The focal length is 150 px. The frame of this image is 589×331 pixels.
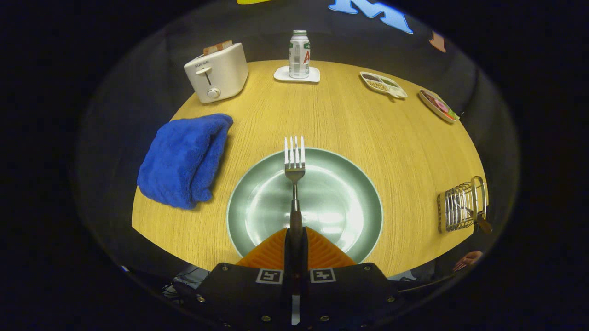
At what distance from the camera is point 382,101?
1.091 ft

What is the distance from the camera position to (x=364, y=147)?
250 millimetres

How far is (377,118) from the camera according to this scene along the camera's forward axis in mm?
292

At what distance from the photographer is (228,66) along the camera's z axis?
210 millimetres

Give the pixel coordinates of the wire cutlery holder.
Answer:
(460, 204)

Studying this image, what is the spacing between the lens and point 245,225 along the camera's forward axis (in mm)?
174

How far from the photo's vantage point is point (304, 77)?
34.8cm

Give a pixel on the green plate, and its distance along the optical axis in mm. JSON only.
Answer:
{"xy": [359, 239], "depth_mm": 167}

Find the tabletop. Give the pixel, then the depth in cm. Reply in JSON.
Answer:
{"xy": [368, 124], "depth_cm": 28.0}

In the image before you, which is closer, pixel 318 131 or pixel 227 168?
pixel 227 168

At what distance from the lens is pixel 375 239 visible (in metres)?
0.150

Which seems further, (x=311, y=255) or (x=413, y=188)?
(x=413, y=188)

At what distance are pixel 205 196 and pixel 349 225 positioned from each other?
0.197 metres

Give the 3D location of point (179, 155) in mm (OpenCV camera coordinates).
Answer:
(-157, -25, 154)

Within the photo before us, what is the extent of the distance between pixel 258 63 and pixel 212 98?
1.192 ft

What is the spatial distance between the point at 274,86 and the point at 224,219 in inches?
14.77

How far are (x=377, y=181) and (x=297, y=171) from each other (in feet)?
0.449

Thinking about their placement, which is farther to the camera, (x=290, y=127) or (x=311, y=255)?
(x=290, y=127)

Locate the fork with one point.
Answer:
[294,184]

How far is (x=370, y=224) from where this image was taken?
0.170 m

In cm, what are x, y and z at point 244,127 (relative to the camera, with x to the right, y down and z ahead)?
(-10.2, -9.7, 26.2)
